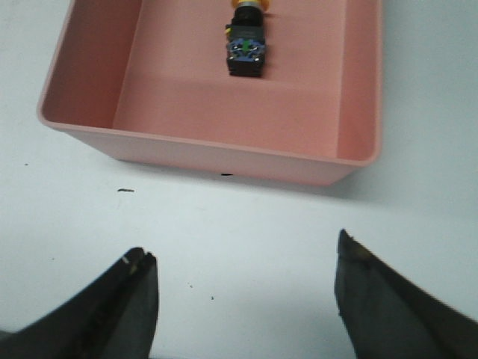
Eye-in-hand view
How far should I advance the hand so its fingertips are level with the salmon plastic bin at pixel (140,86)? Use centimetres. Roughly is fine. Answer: Approximately 29 cm.
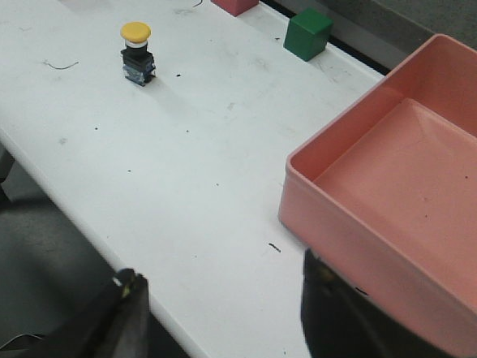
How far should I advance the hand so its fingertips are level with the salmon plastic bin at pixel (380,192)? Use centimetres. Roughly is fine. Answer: Approximately 36 cm.
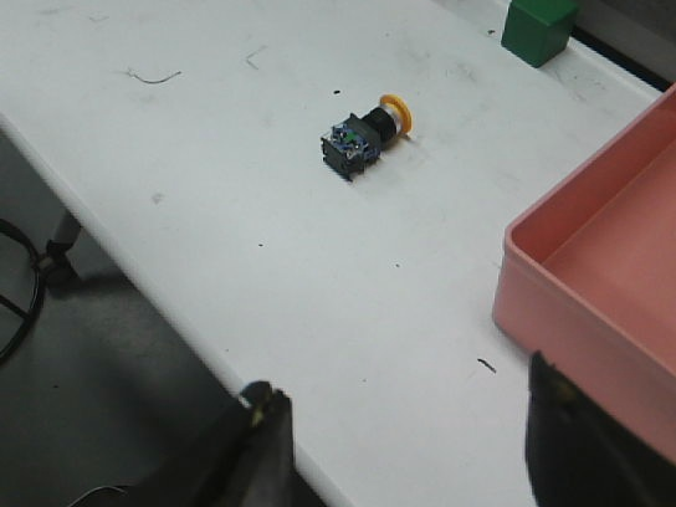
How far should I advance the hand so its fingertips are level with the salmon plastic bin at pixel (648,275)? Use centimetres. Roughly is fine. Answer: Approximately 35 cm.
